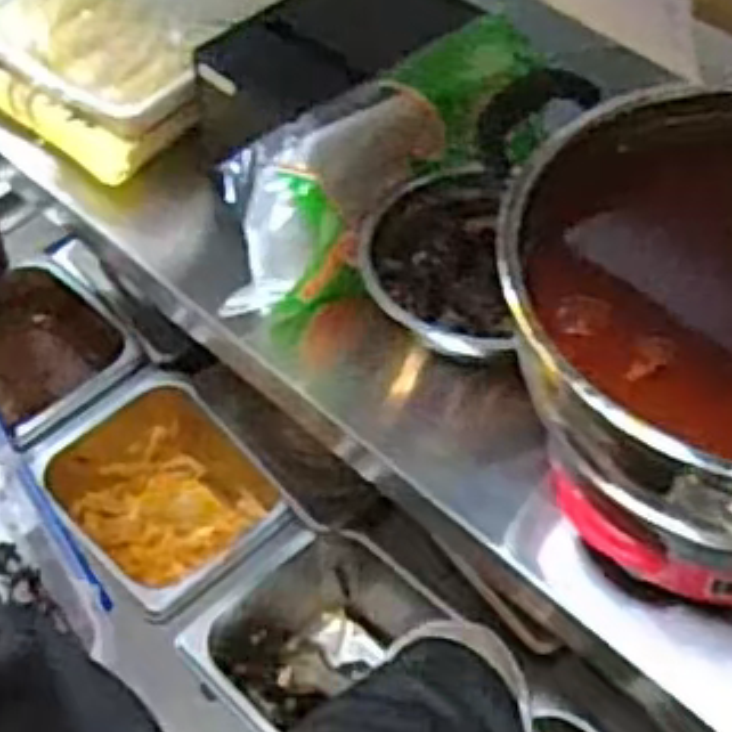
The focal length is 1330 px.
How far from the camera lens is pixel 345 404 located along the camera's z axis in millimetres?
849

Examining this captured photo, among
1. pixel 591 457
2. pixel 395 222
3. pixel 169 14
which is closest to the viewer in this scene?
pixel 591 457

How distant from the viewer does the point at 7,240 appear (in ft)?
3.601

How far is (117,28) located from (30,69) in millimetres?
70

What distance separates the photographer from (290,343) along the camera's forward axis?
83.5cm

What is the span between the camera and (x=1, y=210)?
1.083m

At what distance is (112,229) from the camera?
2.904 feet

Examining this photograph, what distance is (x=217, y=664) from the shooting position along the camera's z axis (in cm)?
89.4

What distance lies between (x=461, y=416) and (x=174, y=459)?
322mm

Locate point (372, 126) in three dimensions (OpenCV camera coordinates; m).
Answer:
(0.004, -0.140, 0.774)

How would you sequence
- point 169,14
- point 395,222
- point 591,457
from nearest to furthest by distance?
point 591,457
point 395,222
point 169,14

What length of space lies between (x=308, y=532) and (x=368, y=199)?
276 mm

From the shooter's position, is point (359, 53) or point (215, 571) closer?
point (359, 53)

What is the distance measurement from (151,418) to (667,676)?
1.661 ft

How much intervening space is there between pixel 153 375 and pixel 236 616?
0.737 ft

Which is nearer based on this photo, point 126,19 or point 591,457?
point 591,457

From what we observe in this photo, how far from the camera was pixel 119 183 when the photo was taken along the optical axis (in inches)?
34.37

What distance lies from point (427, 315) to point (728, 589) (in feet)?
0.788

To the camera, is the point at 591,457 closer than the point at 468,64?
Yes

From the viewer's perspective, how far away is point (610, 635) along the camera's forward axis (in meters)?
0.709

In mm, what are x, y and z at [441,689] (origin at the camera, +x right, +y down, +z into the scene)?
(32, 140, 587)

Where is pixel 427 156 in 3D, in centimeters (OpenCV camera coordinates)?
(3.7, -12.8, 81.0)

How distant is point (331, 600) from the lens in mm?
988
